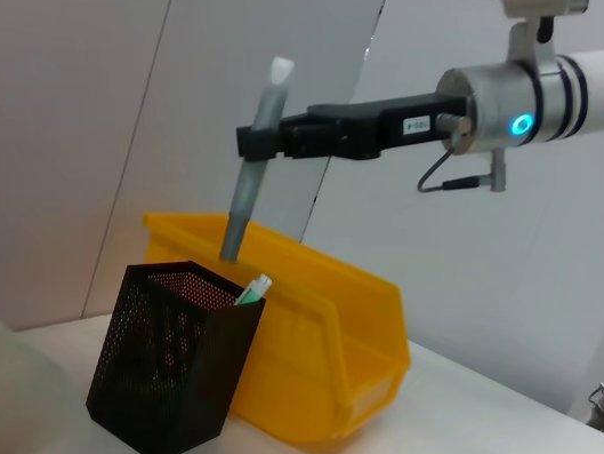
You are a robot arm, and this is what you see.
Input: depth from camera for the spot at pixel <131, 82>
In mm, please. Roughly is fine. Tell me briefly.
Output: Around 573 millimetres.
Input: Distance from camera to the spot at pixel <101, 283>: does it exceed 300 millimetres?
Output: Yes.
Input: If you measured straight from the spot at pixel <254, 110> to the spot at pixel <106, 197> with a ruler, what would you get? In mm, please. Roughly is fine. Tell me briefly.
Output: Best guess: 217 millimetres.
